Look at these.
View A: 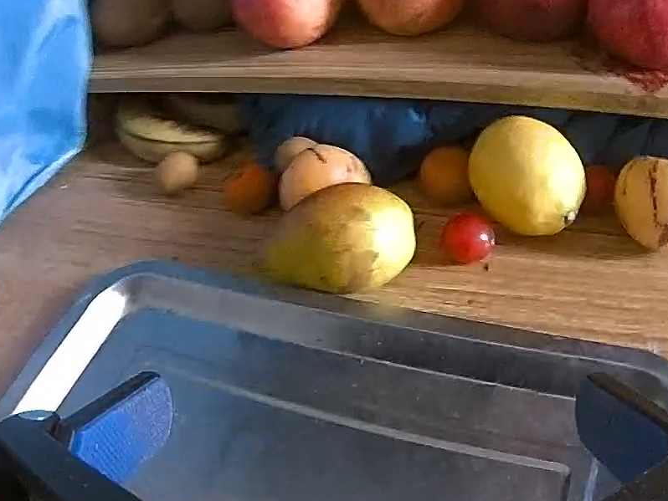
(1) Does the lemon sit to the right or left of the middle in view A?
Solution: right
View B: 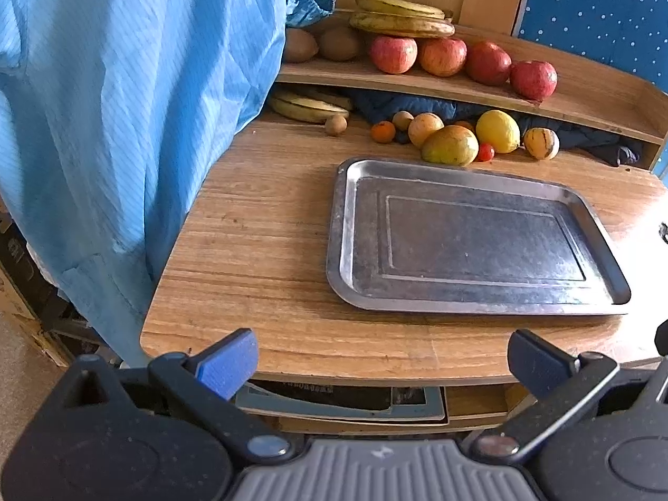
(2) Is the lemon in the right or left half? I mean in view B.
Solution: right
